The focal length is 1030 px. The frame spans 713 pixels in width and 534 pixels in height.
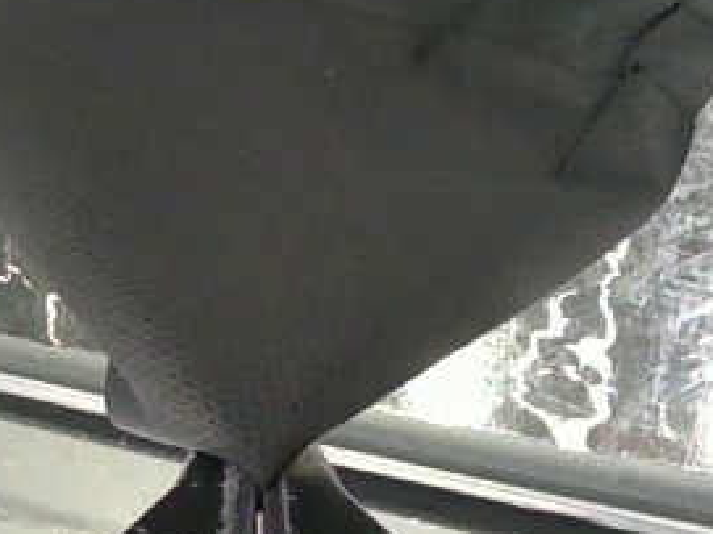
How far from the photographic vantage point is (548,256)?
0.616 feet

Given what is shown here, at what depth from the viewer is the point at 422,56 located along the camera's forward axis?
0.718 feet

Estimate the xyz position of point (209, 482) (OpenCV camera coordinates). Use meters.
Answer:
(-0.016, 0.023, 0.108)

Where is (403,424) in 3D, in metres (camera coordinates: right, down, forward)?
(0.013, 0.045, 0.297)

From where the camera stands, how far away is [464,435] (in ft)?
0.956

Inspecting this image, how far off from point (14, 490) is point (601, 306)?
0.264m

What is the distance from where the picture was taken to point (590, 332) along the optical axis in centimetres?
24.9

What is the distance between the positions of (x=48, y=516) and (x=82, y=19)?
0.801 ft

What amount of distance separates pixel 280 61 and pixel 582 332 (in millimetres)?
97

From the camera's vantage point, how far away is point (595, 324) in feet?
0.811

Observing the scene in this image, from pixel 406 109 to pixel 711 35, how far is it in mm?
58

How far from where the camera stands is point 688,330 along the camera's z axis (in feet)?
0.782

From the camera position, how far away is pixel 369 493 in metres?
0.323

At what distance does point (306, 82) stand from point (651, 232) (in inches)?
3.18

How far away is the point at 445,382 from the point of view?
277 mm

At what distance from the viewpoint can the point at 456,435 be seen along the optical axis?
29.3 centimetres

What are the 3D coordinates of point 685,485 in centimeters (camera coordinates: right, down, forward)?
(8.5, 5.7, 27.2)
